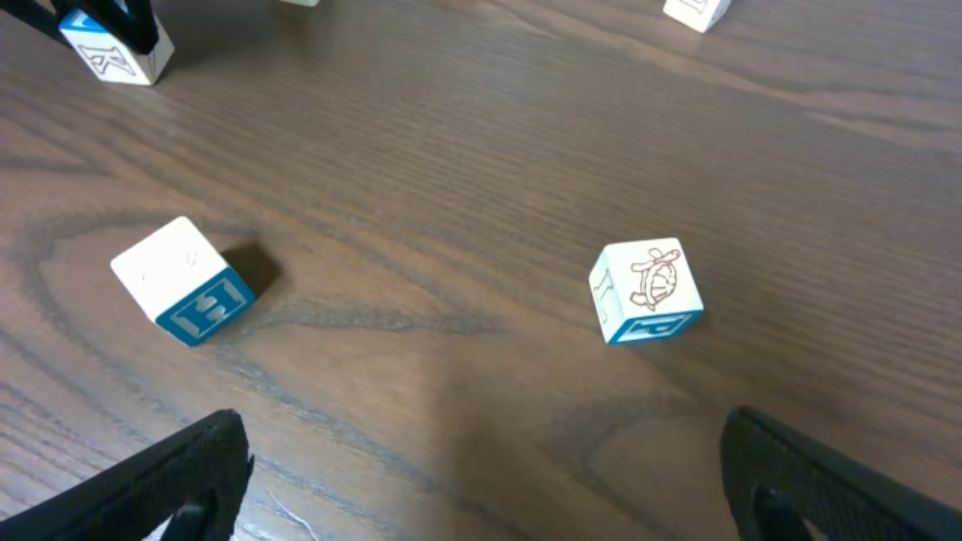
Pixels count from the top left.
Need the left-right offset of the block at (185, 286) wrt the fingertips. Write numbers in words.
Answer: left: one hundred one millimetres
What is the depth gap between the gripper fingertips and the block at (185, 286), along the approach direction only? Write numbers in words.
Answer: seventy-seven millimetres
